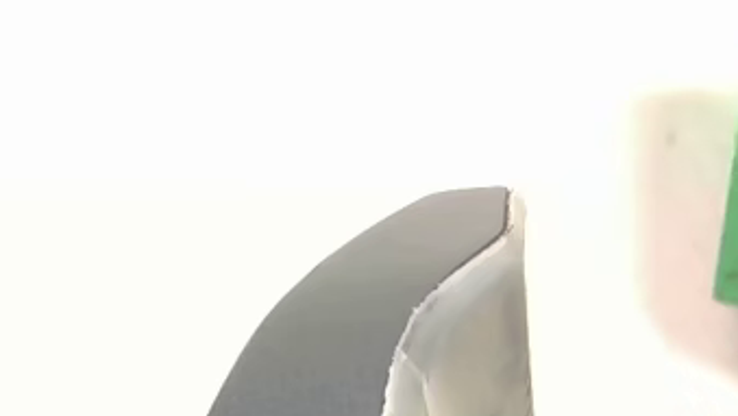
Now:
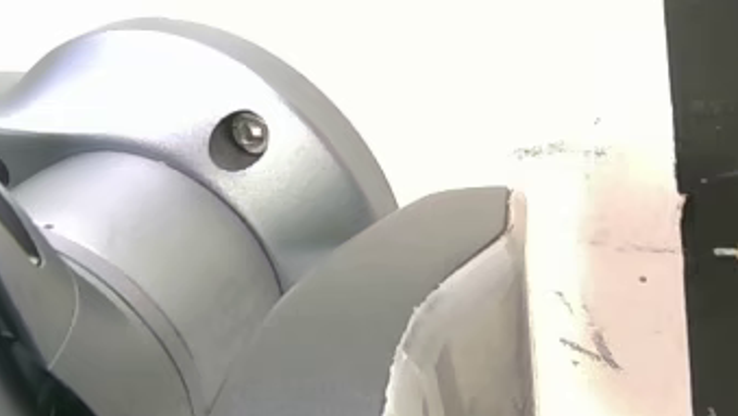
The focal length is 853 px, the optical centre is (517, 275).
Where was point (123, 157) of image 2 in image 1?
out of view
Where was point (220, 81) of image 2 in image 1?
out of view
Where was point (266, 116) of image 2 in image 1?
out of view
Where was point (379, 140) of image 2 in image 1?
out of view
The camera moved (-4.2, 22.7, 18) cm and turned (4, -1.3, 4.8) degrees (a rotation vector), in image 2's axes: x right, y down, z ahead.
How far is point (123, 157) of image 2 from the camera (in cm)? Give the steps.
In image 1: out of view, so can't triangulate
Estimated depth ≈ 17.8 cm
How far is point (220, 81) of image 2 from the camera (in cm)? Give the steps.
In image 1: out of view, so can't triangulate
Estimated depth ≈ 17.8 cm
